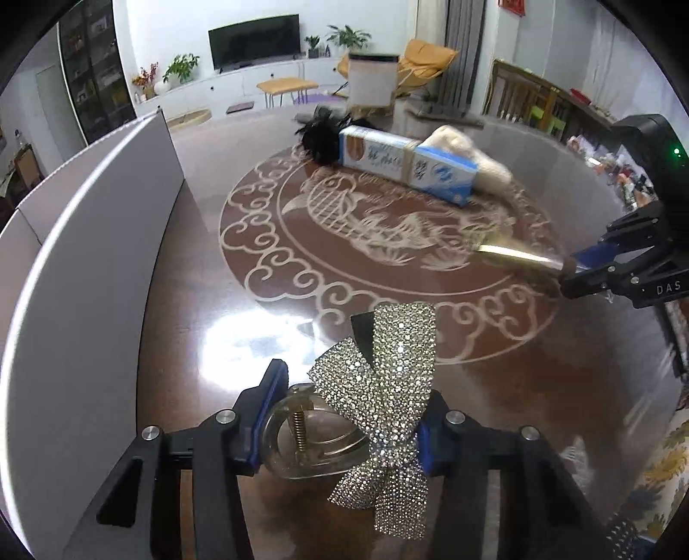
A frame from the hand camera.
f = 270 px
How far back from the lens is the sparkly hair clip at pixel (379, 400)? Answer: The camera sees the sparkly hair clip at pixel (379, 400) at a depth of 8.6 centimetres.
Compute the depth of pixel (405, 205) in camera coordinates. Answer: Along the camera's viewing axis, pixel (405, 205) is 23.1 centimetres out.
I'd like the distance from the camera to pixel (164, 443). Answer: The camera is separated from pixel (164, 443) by 6.3 centimetres.
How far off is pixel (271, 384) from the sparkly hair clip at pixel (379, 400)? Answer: The vector from the sparkly hair clip at pixel (379, 400) to pixel (271, 384) has a length of 4.2 centimetres.
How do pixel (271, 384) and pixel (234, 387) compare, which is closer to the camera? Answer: From the camera's viewpoint, the closer of pixel (271, 384) and pixel (234, 387) is pixel (271, 384).
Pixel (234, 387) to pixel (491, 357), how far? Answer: The actual distance between pixel (234, 387) and pixel (491, 357) is close to 16.2 centimetres.
